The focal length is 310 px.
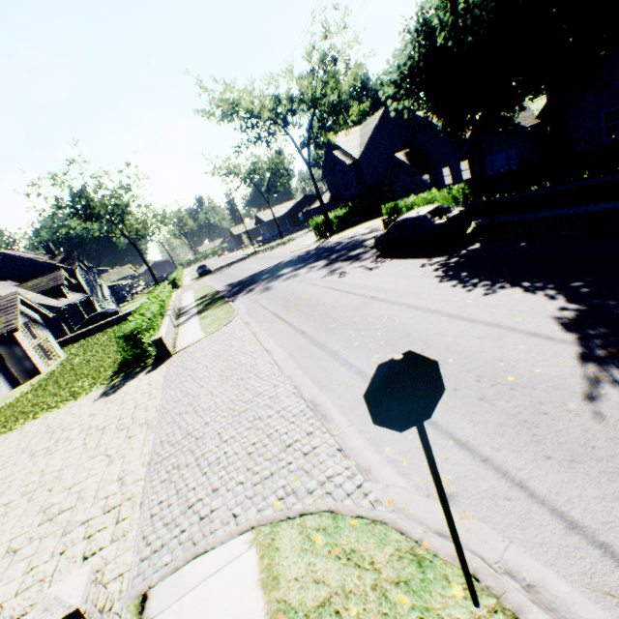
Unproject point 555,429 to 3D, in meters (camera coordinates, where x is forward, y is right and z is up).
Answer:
(3.71, 2.95, -1.44)

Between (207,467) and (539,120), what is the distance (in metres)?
26.3

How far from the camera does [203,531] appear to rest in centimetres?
414

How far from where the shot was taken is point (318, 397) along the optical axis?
611 centimetres

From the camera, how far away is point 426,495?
354 centimetres

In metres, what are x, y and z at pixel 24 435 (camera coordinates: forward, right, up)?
(10.36, -9.53, -4.22)

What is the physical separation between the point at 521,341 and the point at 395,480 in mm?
3470

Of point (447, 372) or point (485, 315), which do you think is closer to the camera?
point (447, 372)

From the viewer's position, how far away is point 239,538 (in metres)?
3.80

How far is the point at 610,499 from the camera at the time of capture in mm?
2895

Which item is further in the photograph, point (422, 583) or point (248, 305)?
point (248, 305)

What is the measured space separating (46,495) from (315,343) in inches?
265

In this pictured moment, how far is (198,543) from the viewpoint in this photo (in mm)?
3998

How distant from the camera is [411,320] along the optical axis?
25.5 feet

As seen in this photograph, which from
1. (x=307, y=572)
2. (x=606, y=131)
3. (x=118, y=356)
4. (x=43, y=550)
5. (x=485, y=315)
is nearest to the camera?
(x=307, y=572)

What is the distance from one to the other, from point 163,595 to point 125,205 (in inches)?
2304

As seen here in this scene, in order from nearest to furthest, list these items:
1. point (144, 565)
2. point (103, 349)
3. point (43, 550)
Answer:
point (144, 565)
point (43, 550)
point (103, 349)

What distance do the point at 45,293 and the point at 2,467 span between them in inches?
1203

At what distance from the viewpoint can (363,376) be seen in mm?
6238

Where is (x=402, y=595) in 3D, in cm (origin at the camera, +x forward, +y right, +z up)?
(270, 81, -249)

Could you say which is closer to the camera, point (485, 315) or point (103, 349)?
point (485, 315)

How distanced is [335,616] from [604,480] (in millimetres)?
2892

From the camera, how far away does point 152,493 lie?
5301 mm
